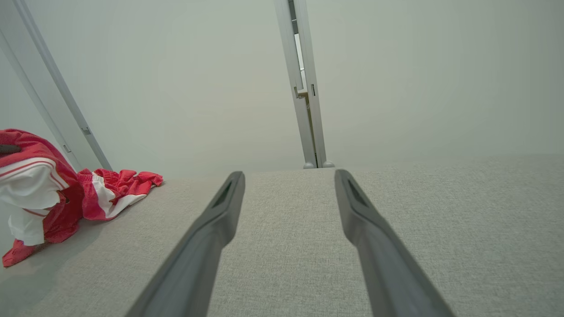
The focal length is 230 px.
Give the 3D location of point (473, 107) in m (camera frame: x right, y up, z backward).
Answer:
(0.522, 0.139, -0.600)

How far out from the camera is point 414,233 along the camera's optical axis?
10.55 inches

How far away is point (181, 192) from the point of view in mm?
499

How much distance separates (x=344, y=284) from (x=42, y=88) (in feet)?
4.348

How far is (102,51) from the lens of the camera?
82.4cm

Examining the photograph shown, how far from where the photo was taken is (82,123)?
1.014 meters

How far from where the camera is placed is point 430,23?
54.6cm

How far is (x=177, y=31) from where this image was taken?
0.721 meters

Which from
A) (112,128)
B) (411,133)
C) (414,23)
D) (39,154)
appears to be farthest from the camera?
(112,128)

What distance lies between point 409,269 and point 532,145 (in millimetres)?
856

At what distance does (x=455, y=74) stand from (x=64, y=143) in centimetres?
147.5

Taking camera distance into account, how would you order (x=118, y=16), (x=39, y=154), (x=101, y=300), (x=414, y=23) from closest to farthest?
(x=101, y=300), (x=39, y=154), (x=414, y=23), (x=118, y=16)

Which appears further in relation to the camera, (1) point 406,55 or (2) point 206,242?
(1) point 406,55

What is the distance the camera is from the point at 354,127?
0.711 m

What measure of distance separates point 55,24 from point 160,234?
1.051 m

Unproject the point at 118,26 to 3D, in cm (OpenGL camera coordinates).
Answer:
(-57.4, 46.3, -76.4)

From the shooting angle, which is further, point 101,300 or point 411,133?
point 411,133

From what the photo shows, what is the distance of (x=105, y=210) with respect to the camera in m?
0.435

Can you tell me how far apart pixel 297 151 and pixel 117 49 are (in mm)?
764

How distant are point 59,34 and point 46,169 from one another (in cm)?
86.7

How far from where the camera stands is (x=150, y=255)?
1.076 feet

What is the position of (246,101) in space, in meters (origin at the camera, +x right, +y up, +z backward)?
(-0.121, 0.195, -0.767)

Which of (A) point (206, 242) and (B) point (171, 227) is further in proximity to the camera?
(B) point (171, 227)
